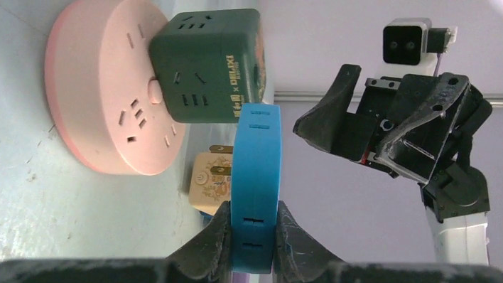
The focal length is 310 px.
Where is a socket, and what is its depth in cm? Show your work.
Position in the image: (122, 134)
Endpoints: (47, 98), (156, 80)
Span in the image = sqrt((156 - 47)^2 + (98 - 80)^2) = 110 px
Real span ≈ 5.7 cm
Depth = focal length * real span / span in the image = 310 * 5.7 / 110 = 16.1 cm
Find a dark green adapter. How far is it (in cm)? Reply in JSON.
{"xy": [205, 50], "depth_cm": 16.4}
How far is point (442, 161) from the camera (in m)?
0.350
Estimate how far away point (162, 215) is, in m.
0.262
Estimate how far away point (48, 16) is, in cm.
14.1
